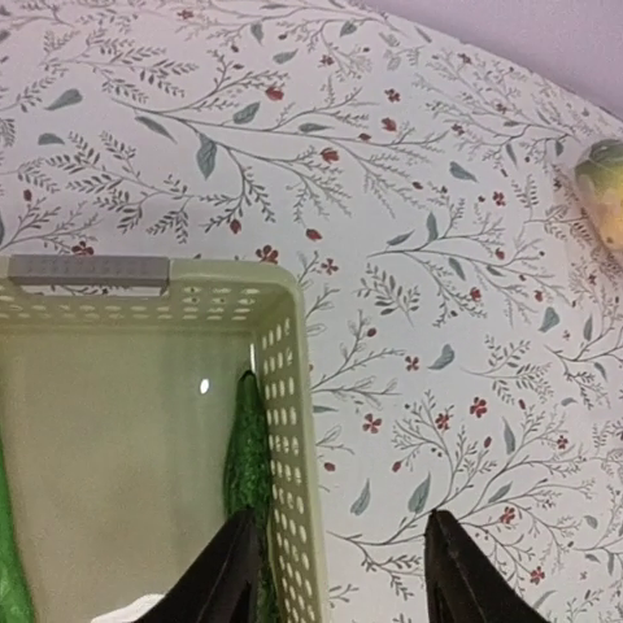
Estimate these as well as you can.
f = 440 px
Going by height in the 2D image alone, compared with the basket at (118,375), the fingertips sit lower.
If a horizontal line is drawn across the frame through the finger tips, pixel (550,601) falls below it.
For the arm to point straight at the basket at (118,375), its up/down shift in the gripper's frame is 2.2 in down.
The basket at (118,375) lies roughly 8.0 in from the fingertips.
